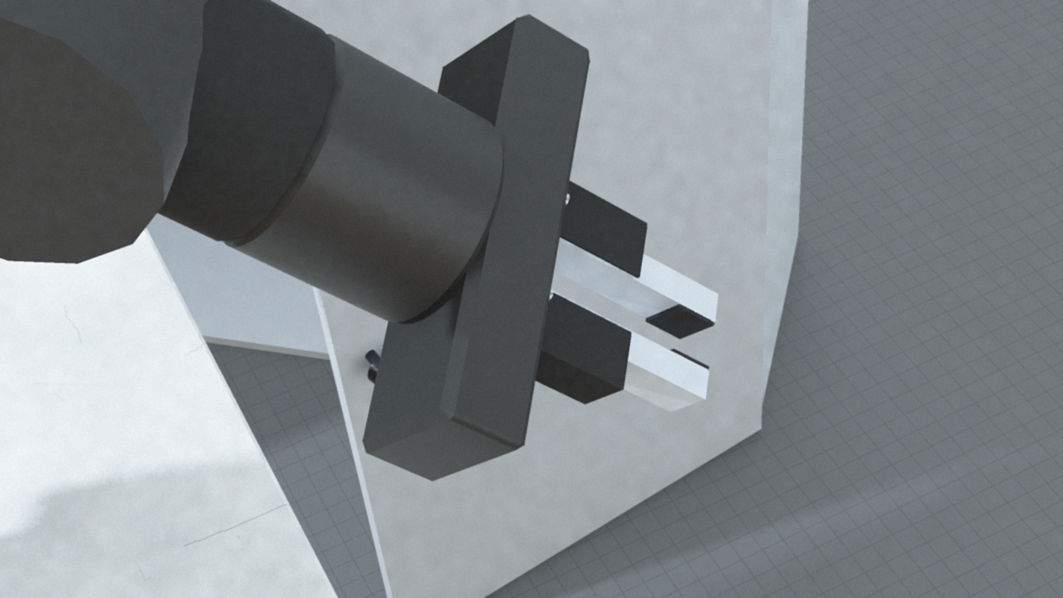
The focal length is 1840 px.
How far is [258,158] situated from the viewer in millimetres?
504

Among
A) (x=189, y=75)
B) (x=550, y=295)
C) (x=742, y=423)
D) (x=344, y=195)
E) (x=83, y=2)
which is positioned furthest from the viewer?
(x=742, y=423)

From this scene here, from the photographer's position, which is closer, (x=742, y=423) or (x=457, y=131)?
(x=457, y=131)

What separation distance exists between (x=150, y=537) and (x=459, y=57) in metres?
0.382

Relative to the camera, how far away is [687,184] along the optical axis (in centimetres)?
158.1

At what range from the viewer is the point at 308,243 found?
52.4 centimetres

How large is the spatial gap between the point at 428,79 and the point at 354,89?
813 mm

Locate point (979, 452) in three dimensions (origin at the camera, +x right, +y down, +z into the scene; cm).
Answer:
(45.5, 15.5, 187.0)

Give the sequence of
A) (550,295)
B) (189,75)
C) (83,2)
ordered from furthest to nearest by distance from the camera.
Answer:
(550,295)
(189,75)
(83,2)

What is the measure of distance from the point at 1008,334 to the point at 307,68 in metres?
1.573

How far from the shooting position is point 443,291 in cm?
54.2

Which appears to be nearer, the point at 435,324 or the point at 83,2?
the point at 83,2

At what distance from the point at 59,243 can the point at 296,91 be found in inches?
3.01

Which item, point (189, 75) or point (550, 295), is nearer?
point (189, 75)

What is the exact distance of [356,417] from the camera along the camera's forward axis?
1511 mm

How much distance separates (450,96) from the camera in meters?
0.602

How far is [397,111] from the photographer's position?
0.526m

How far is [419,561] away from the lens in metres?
1.692

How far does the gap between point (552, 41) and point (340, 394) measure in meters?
0.939

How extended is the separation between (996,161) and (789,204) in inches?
13.83

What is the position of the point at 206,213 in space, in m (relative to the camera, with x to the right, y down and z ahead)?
(-0.091, -0.024, 0.516)

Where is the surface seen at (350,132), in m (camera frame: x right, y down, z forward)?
(-0.050, -0.047, 0.515)

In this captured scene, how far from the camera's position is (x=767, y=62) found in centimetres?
154.3
